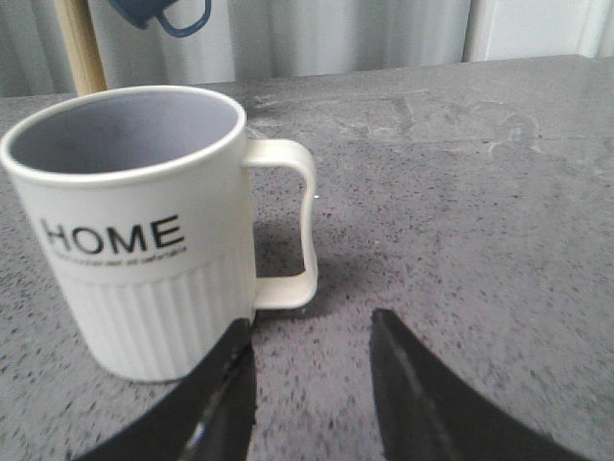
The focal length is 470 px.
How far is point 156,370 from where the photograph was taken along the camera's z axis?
188 millimetres

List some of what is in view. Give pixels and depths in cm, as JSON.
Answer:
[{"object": "blue mug", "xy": [158, 14], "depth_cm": 32.8}]

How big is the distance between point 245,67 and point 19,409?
43.5 centimetres

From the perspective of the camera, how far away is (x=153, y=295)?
6.46 inches

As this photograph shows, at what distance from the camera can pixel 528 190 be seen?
1.030ft

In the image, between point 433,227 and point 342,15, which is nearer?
point 433,227

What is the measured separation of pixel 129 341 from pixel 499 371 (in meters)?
0.15

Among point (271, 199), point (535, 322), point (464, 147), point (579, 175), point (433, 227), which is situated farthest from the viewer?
point (464, 147)

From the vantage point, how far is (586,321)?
0.22 m

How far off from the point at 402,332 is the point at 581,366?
141mm

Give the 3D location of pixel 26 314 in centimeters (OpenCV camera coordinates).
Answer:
(-13.2, 4.5, 22.6)

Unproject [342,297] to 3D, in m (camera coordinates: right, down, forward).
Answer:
(0.019, 0.038, 0.233)

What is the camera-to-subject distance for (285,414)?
18.1 cm

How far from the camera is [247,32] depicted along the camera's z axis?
518 mm

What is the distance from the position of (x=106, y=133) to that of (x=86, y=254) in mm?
65

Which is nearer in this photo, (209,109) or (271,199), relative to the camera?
(209,109)

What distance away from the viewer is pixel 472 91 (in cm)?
46.8

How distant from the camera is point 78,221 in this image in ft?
0.47
